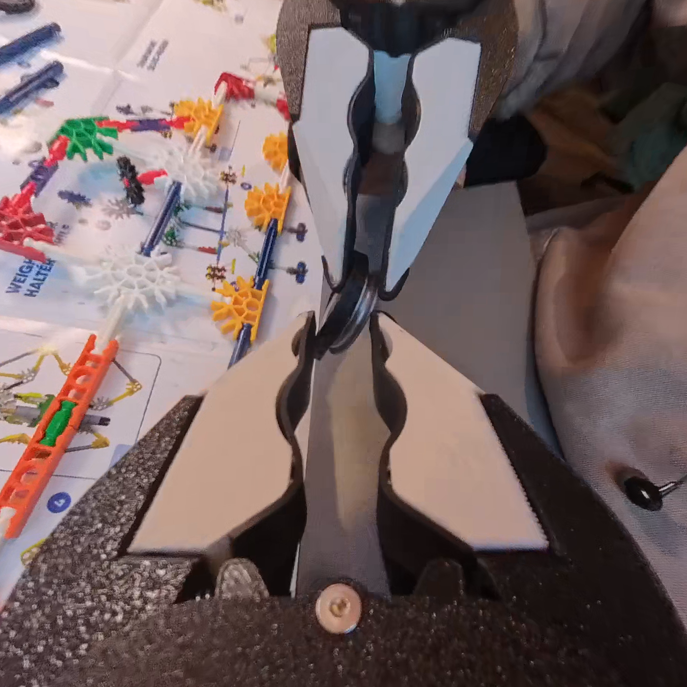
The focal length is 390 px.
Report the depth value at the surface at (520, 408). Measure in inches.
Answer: I'd estimate 8.6 inches.
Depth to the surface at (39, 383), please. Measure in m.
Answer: 0.156 meters.
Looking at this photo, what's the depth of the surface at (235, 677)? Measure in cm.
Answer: About 4.4 centimeters.
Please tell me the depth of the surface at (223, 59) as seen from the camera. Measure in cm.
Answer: I'd say 30.4 centimeters.
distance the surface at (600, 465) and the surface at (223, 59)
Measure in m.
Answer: It comes to 0.364 meters.
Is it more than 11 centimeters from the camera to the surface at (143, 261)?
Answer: Yes
